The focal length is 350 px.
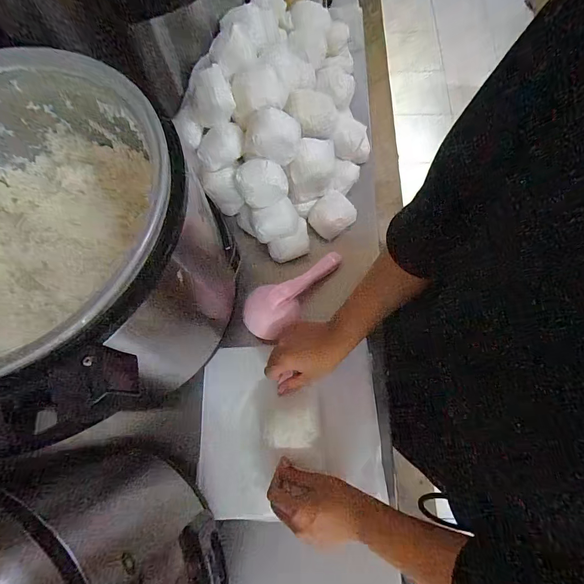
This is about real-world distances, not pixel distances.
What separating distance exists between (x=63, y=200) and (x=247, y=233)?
0.31 m

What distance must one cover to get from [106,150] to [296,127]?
0.28 meters

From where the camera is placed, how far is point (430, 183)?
0.36m

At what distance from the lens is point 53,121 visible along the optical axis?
1.423 ft

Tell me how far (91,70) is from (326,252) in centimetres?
43.3

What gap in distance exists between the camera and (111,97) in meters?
0.37

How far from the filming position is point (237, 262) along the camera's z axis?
559 mm

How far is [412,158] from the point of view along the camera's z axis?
184.2cm

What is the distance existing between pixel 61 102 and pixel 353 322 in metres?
0.46

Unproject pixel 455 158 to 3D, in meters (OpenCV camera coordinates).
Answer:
(0.159, -0.130, 0.337)

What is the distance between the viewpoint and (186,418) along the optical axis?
0.52m

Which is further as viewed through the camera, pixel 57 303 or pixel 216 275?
pixel 216 275

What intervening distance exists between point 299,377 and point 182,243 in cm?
26.3

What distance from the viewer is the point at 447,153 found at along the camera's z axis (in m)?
0.33

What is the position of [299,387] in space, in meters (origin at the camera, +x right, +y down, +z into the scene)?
(0.012, 0.150, 0.543)

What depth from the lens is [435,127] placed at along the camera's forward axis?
1.82 meters

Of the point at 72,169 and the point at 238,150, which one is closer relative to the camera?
the point at 72,169

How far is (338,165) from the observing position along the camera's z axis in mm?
625

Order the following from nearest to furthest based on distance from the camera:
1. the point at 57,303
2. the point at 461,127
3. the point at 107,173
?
the point at 461,127, the point at 57,303, the point at 107,173

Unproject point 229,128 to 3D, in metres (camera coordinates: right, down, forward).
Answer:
(-0.102, -0.264, 0.559)

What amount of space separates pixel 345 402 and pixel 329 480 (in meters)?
0.20

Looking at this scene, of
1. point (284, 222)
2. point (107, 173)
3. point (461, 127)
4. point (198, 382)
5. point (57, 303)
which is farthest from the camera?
point (284, 222)

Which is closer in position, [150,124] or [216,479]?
[150,124]
